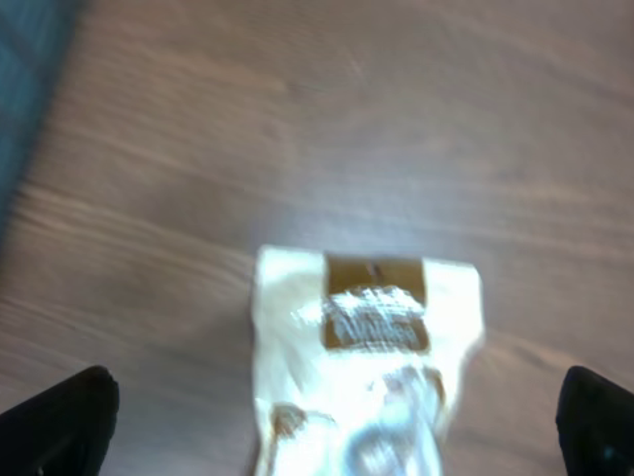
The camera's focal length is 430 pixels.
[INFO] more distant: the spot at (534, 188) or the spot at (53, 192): spot at (534, 188)
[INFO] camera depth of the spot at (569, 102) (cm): 33
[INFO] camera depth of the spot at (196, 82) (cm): 30
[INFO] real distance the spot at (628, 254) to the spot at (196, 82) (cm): 35
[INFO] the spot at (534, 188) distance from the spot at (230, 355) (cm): 25
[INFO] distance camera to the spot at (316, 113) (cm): 30
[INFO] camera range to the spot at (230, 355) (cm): 29
